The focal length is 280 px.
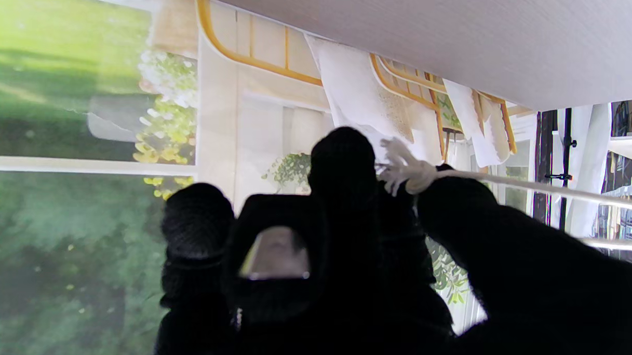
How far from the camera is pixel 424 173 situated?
9.3cm

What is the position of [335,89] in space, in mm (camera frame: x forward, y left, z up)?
(456, -32, 142)

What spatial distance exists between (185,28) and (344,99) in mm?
245

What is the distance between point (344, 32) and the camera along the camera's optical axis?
0.41m

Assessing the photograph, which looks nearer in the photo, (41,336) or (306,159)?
(41,336)

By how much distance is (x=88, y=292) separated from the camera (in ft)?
0.90

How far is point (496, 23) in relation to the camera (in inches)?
14.21

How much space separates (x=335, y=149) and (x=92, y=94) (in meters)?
0.31

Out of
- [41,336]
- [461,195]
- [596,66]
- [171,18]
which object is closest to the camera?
[461,195]

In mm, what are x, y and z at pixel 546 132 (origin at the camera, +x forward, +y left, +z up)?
(1298, -1088, 212)

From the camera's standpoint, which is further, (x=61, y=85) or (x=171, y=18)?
(x=171, y=18)

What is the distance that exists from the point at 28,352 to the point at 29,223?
0.11 metres

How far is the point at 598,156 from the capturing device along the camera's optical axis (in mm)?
1218

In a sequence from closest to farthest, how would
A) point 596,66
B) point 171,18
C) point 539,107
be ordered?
point 171,18, point 596,66, point 539,107

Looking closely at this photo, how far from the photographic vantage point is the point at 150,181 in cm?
30.5

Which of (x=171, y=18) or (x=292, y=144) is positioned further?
(x=292, y=144)

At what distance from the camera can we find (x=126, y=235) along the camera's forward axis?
29.2 centimetres

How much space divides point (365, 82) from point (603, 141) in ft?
4.45

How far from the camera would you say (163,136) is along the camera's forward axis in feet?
1.03

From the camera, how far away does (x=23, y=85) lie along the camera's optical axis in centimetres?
25.5

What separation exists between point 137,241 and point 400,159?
30.3 centimetres

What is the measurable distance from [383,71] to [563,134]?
126.6 cm

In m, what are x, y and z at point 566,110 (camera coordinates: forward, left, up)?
(1.251, -1.144, 0.305)
